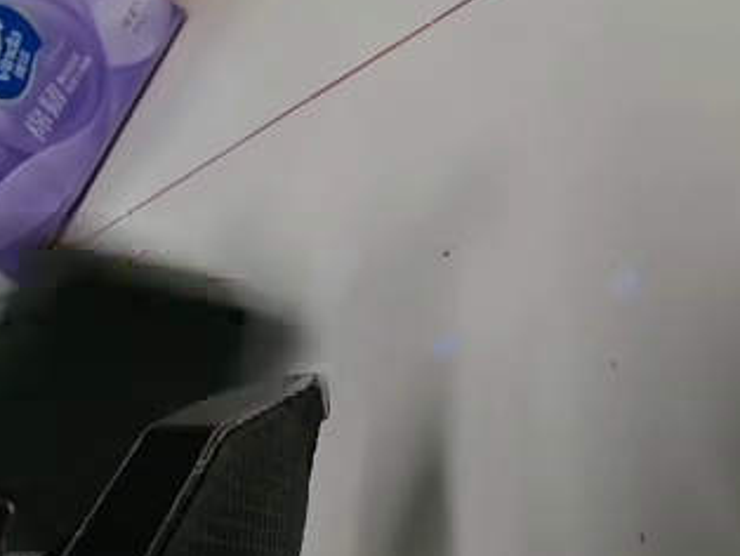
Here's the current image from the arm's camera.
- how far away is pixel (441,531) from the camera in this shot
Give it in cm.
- 13.2 cm
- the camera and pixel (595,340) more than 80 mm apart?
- yes
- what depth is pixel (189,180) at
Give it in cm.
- 26.3 cm
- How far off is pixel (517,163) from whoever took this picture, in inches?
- 6.8 in
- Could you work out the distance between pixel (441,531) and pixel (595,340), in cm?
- 3.6 cm
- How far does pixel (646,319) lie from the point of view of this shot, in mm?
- 131 mm
